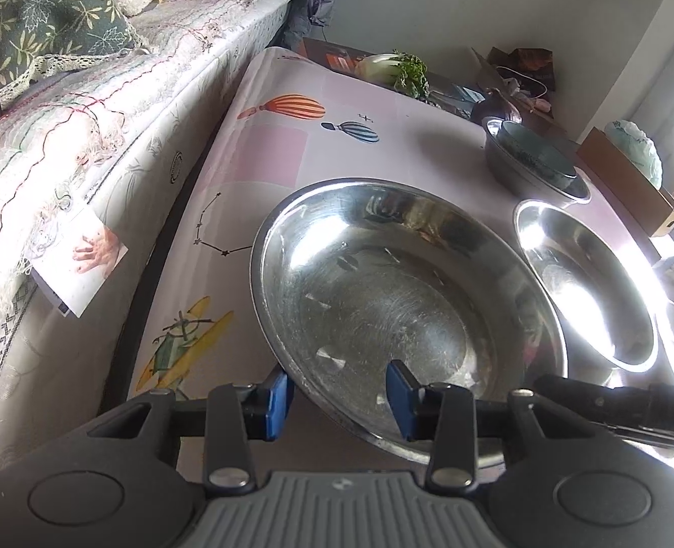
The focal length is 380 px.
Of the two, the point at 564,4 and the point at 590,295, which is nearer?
the point at 590,295

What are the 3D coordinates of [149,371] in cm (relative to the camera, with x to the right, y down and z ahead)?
(-9.9, 5.1, 17.7)

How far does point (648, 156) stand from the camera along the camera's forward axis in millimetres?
848

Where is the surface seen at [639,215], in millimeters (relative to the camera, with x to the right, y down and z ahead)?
(892, -177, 837)

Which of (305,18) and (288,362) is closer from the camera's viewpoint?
(288,362)

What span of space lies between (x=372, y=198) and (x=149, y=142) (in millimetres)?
243

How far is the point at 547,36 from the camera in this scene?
145.0 cm

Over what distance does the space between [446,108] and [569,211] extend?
14.49 inches

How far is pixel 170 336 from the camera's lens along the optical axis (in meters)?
0.186

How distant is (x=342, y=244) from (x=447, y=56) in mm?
1879

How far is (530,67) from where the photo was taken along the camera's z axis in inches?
57.78

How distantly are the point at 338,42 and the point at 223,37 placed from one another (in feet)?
4.863

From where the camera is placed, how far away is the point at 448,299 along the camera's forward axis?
22.3 centimetres

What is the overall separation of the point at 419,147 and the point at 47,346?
1.308 feet

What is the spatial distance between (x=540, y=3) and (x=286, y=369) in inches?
83.72

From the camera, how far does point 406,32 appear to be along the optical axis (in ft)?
5.118

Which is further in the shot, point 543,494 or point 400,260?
point 400,260

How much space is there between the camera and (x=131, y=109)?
218mm

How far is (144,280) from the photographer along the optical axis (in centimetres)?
39.2

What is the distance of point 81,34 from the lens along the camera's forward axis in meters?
0.214

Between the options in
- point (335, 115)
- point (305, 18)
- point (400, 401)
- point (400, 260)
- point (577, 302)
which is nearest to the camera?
point (400, 401)

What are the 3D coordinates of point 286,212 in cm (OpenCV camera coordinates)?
(-2.6, -3.2, 19.3)

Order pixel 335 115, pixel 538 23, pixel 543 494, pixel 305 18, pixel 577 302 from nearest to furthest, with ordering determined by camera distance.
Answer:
1. pixel 543 494
2. pixel 577 302
3. pixel 335 115
4. pixel 305 18
5. pixel 538 23
